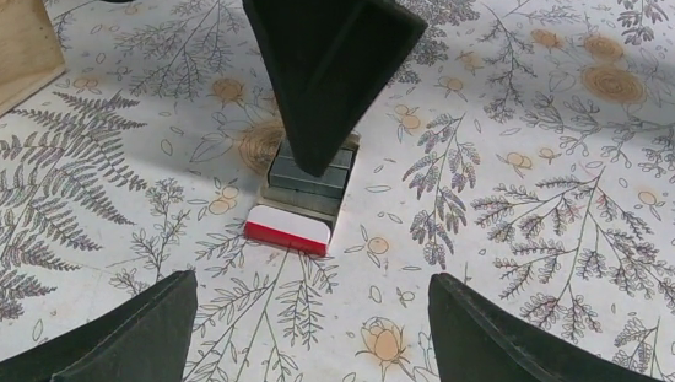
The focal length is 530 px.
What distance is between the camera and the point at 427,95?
31.7cm

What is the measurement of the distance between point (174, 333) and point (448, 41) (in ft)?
0.952

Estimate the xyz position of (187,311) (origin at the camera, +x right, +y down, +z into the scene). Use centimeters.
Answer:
(-4.0, 3.2, 13.8)

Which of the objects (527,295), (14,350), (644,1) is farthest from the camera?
(644,1)

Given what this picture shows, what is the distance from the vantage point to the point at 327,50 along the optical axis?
0.201 meters

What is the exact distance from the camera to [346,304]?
221 millimetres

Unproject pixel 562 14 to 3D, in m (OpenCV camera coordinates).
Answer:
(0.163, -0.128, 0.393)

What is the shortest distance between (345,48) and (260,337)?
4.58 inches

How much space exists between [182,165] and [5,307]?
3.96 inches

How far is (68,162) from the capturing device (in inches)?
10.18

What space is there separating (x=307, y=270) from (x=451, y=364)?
0.112 m

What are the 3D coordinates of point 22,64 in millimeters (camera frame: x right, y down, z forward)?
(-167, -67, 275)

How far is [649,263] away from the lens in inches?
9.81

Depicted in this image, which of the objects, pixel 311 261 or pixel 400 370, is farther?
pixel 311 261

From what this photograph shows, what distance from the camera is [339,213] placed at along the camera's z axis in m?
0.252

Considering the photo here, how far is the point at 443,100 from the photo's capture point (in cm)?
31.6

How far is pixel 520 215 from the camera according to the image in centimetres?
26.2

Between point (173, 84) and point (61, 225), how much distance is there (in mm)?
109

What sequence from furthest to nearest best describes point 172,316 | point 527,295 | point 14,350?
point 527,295 > point 14,350 > point 172,316

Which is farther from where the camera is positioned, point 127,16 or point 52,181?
point 127,16

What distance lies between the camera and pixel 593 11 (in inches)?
15.77

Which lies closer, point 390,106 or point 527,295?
point 527,295
